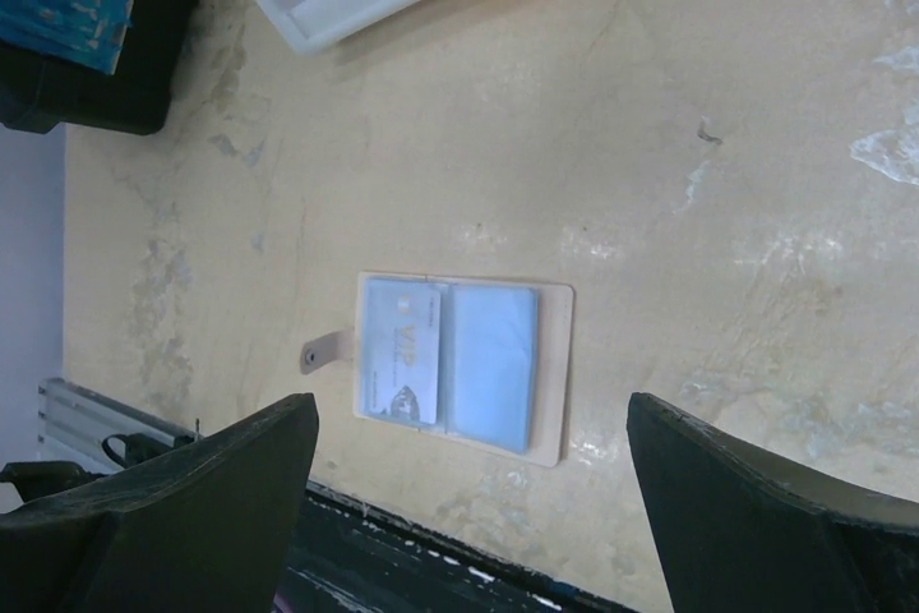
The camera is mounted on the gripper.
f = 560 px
**To approach the pale blue credit card at (400, 326) from its side facing toward the gripper, should you come in from the right or left, in the camera's view?**
right

**Which way should the wrist camera pan, right or left, to bring the white translucent plastic bin at (301, 26) to the middle of the image?**
left

